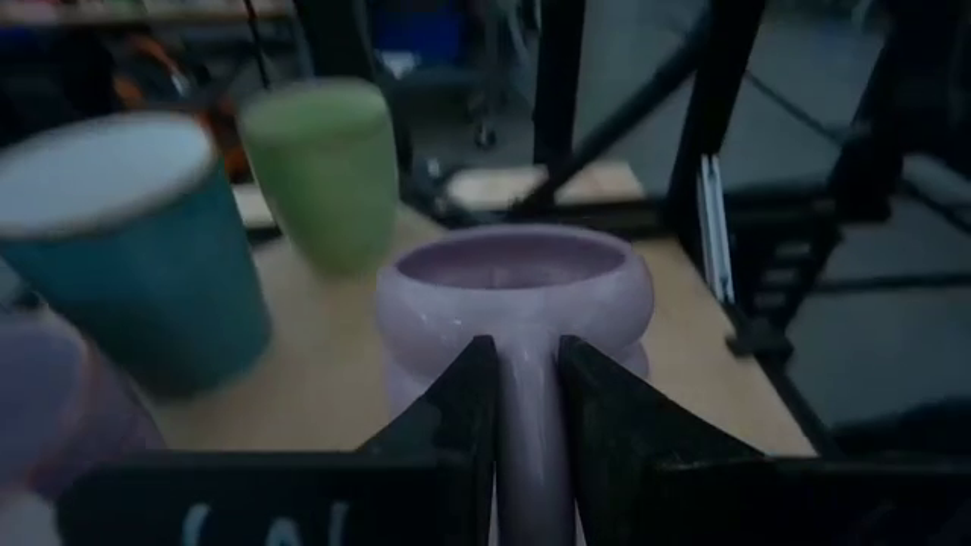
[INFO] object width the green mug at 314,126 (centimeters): 8
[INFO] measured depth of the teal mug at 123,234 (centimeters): 19
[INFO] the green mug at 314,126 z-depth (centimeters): 27
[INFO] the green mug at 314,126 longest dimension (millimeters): 123
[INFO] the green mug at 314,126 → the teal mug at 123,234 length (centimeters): 12
